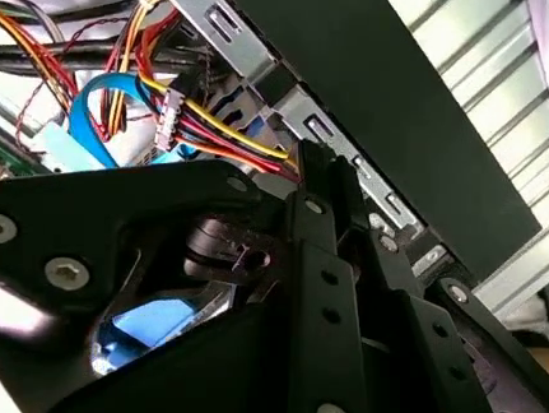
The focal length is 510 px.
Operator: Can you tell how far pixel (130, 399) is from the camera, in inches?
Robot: about 2.5 inches
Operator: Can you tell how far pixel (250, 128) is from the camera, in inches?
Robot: about 9.0 inches
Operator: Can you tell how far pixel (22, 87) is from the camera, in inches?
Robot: about 11.8 inches
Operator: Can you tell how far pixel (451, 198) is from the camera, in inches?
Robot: about 7.5 inches
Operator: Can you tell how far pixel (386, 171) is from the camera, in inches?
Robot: about 7.1 inches
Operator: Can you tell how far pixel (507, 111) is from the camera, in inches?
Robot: about 15.2 inches
